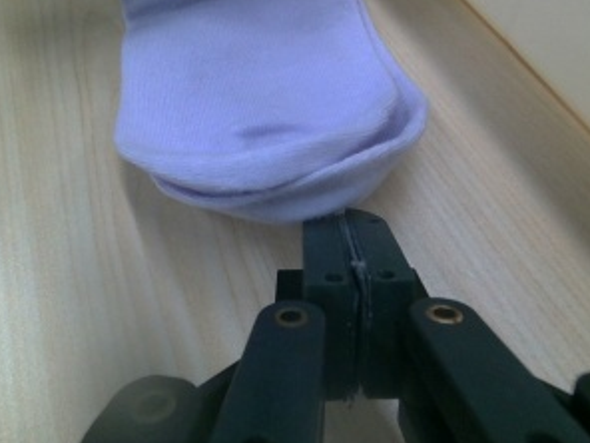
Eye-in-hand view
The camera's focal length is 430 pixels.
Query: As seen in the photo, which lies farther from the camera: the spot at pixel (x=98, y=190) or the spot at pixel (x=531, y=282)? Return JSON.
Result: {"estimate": "spot at pixel (x=98, y=190)"}
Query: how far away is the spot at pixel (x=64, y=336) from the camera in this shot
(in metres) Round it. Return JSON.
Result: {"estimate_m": 0.11}
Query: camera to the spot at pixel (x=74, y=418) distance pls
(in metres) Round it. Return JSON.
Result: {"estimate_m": 0.10}
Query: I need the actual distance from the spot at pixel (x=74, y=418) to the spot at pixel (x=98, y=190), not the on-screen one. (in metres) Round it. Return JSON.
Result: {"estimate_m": 0.06}
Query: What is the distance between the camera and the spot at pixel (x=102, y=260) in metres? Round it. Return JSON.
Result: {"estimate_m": 0.12}
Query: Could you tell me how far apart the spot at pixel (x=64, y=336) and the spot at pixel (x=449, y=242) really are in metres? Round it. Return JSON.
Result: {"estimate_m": 0.10}
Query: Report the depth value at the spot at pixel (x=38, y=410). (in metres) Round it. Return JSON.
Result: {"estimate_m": 0.10}
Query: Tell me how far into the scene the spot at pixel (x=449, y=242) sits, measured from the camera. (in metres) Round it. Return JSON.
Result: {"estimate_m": 0.12}
